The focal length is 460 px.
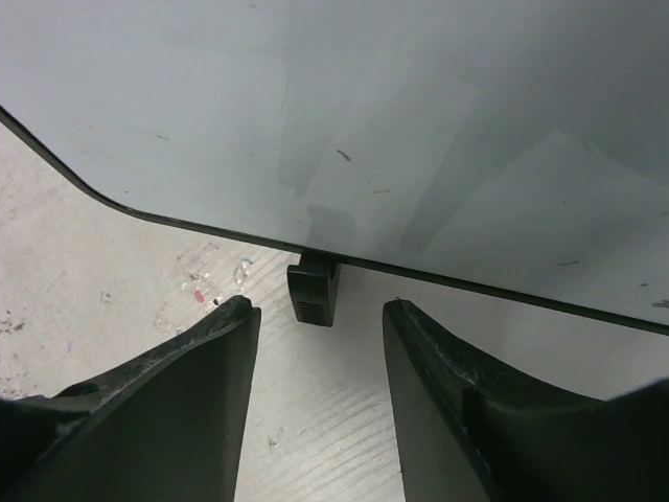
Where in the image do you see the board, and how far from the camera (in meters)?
[515,127], 0.079 meters

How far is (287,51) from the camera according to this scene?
3.00 inches

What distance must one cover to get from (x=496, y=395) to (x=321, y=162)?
0.194 ft

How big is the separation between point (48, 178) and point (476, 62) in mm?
195

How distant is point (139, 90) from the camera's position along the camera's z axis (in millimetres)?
94

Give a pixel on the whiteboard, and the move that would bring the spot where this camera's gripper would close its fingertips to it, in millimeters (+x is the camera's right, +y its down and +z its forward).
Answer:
[473,127], offset (30, -40, -68)

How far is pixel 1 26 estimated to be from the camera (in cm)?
8.7

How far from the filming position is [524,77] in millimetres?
71

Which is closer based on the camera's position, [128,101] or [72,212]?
[128,101]

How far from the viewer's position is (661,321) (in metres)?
0.126

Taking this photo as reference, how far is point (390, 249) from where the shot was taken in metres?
0.129

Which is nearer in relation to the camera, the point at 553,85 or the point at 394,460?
the point at 553,85

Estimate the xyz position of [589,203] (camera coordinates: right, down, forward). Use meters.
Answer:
(0.051, -0.010, 0.092)

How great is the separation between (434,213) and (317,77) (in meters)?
0.044

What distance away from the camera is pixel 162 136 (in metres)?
0.107

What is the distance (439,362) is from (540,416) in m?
0.044

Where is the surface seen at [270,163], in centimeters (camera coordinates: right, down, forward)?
(-1.5, -2.0, 10.6)

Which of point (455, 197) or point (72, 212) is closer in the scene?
point (455, 197)

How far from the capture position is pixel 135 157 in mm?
119
